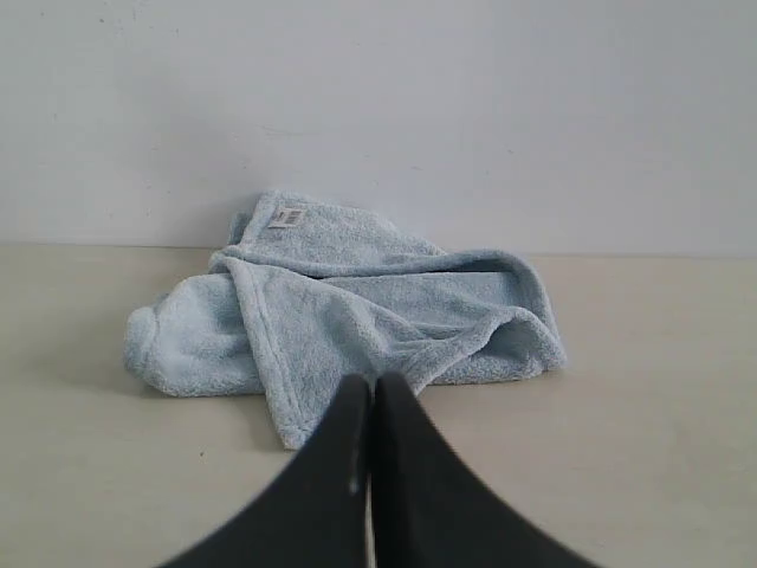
**Question:** Would the gripper have to move left or right to meet the towel at pixel [356, 308]?
**Answer:** Left

**Question:** Along the gripper's pointing direction, how far is the fingertip plane from the towel at pixel [356, 308]? A rough figure will do.
**Answer:** 36 cm

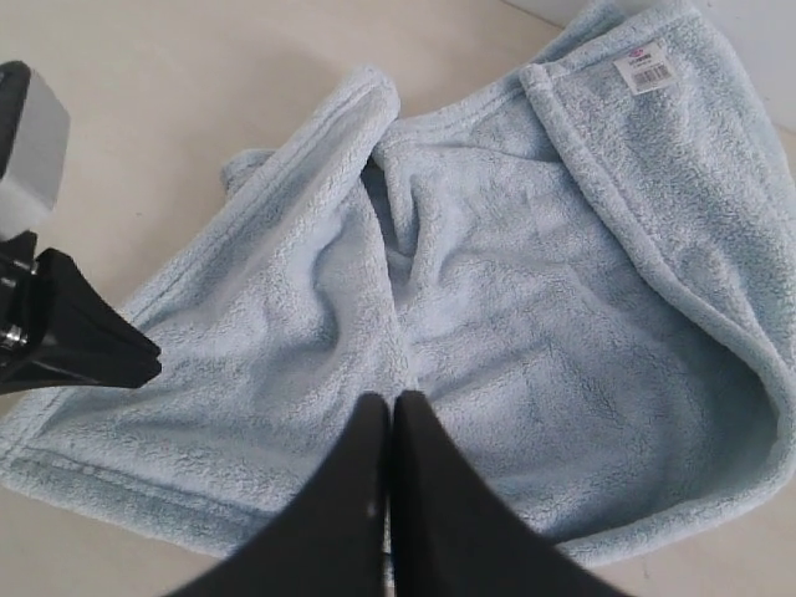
**Question:** Would the gripper have to move left or right to meet the small white label at pixel [647, 65]?
**Answer:** Right

**Question:** Along the gripper's pointing direction, how far is the fingertip plane from the small white label at pixel [647, 65]? A rough figure will do.
**Answer:** 34 cm

